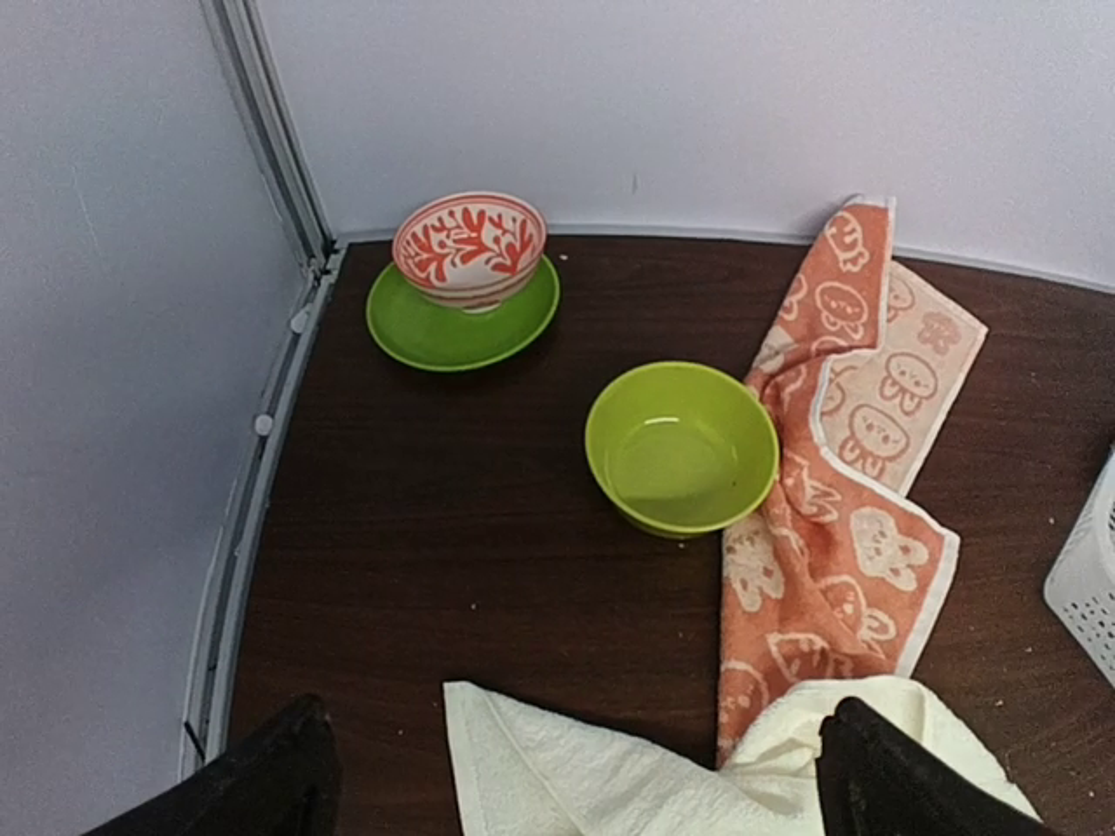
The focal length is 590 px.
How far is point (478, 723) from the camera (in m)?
0.286
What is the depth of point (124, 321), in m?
0.280
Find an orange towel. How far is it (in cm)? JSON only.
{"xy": [838, 575], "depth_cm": 32.5}
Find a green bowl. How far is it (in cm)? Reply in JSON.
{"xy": [680, 436], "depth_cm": 37.3}
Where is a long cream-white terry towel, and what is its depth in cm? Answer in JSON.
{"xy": [540, 774], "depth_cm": 26.1}
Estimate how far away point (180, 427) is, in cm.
34.6
